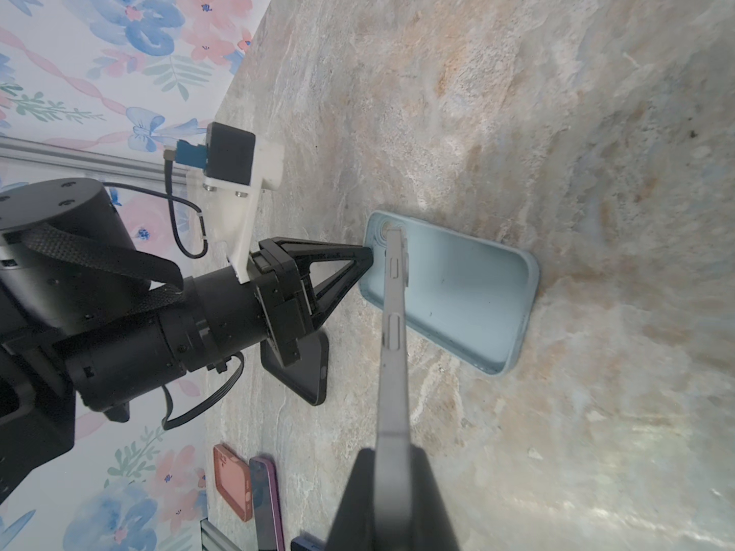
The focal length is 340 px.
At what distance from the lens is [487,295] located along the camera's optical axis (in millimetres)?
216

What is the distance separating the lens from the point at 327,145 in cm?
36.4

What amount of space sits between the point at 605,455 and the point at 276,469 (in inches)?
16.06

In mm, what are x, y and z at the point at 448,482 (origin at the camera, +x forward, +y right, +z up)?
(241, 58, -137)

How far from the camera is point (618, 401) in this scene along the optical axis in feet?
0.523

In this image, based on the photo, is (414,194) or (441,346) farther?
(414,194)

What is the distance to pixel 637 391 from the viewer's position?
0.153 m

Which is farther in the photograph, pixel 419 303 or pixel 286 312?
pixel 419 303

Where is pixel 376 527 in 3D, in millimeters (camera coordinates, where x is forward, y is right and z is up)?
(68, 2, -46)

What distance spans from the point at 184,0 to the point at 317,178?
0.348 meters

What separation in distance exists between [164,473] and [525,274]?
32.44 inches

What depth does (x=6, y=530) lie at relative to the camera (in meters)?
0.587

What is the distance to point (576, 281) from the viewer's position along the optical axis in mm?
174

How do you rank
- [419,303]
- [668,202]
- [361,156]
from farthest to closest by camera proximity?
1. [361,156]
2. [419,303]
3. [668,202]

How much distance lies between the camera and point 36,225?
0.159 meters

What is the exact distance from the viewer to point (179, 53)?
1.875 feet

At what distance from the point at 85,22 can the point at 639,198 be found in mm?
702

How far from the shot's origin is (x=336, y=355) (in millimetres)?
350

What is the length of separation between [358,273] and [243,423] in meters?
0.393

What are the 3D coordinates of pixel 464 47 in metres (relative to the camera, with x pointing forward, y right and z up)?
(0.229, 0.066, 0.146)

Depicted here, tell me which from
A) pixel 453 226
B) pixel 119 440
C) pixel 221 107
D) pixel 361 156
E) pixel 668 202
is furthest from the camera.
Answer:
pixel 119 440

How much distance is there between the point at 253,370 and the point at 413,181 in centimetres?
38.5

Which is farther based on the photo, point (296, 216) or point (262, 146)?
point (296, 216)
